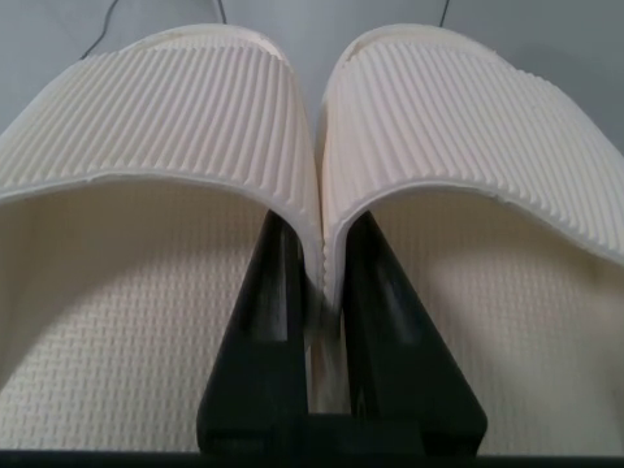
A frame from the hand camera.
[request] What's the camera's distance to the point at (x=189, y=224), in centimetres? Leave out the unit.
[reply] 13.1
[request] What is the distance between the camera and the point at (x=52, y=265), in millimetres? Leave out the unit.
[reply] 122
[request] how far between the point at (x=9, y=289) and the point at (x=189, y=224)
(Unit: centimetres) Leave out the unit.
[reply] 5.4
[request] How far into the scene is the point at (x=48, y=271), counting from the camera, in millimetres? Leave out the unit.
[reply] 121
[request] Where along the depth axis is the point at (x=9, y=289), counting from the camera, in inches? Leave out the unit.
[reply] 4.6
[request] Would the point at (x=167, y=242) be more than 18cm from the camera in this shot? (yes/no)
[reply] No.
